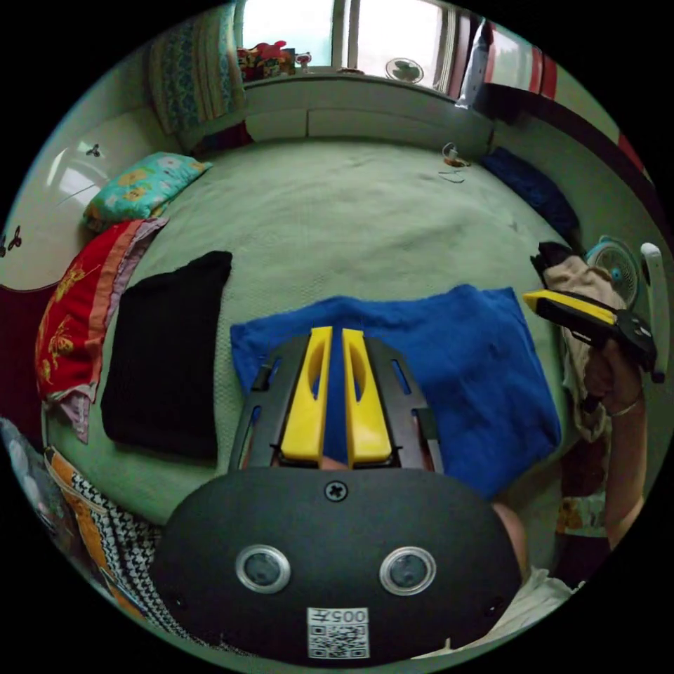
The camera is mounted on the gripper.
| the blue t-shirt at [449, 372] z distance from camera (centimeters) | 31 |
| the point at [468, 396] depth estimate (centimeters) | 29 |
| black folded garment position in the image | [168, 351] |
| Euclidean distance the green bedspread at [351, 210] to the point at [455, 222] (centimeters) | 33 |
